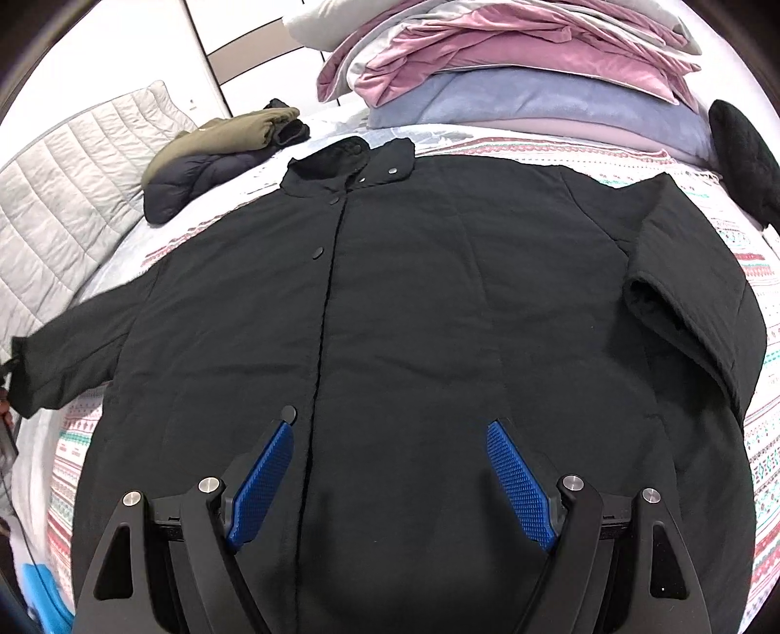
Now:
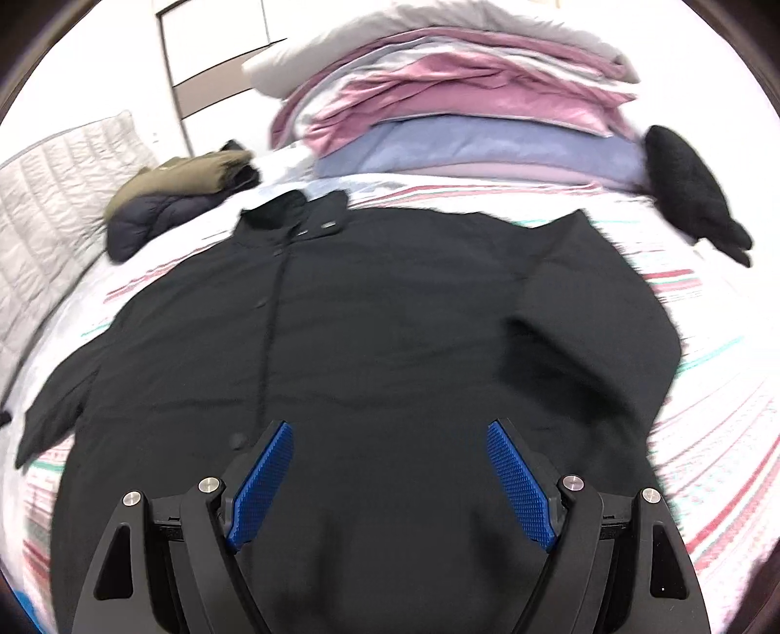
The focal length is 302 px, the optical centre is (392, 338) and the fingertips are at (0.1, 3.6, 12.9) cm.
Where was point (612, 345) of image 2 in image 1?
[718, 325]
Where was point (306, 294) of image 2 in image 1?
[370, 244]
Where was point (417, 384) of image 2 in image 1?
[513, 352]
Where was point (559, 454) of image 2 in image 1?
[667, 446]
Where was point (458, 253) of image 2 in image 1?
[545, 205]
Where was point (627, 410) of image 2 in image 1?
[734, 400]
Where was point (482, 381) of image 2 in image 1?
[584, 353]
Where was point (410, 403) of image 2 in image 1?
[506, 375]
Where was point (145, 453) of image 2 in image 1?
[178, 425]
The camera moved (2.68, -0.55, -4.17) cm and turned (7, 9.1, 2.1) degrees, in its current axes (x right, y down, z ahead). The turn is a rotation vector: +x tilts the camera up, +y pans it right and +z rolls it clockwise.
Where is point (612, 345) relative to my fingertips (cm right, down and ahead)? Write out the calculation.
In image 1: (718, 325)
Lens distortion: too large to triangulate
Depth by eye: about 18.4 cm
Right of the camera: about 16.7 cm
Down from the camera: about 0.5 cm
Offset = (right, down, depth) - fingertips = (16.7, 0.5, 18.4) - (0.1, 3.6, 12.9) = (16.6, -3.1, 5.5) cm
Would the fingertips close on that exact spot? no
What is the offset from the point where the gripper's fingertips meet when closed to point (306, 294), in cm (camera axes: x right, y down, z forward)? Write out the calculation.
In image 1: (370, 244)
Lens distortion: too large to triangulate
Depth by eye: about 29.9 cm
Right of the camera: about -8.7 cm
Down from the camera: about -4.5 cm
Offset = (right, down, depth) - fingertips = (-8.7, -4.5, 29.9) - (0.1, 3.6, 12.9) = (-8.8, -8.1, 17.0) cm
Would the fingertips close on that exact spot? no
